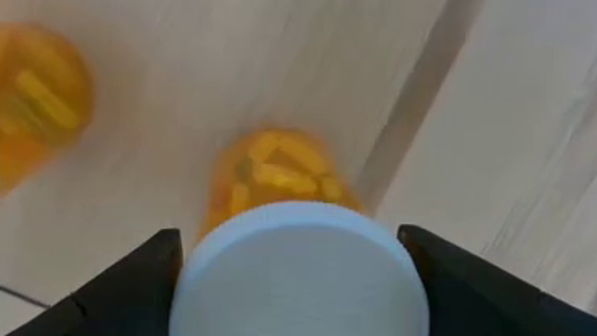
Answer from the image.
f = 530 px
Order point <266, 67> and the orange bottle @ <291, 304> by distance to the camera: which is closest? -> Looking at point <266, 67> and the orange bottle @ <291, 304>, the camera sits closer to the orange bottle @ <291, 304>.
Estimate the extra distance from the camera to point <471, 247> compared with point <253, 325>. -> Along the optical axis, point <471, 247> is offset behind point <253, 325> by 5.0 in.
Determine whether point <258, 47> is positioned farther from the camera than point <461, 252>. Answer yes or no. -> Yes
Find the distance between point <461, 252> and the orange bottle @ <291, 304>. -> The distance separating point <461, 252> and the orange bottle @ <291, 304> is roughly 1.3 in.
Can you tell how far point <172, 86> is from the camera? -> Judging by eye, point <172, 86> is 5.6 in from the camera.
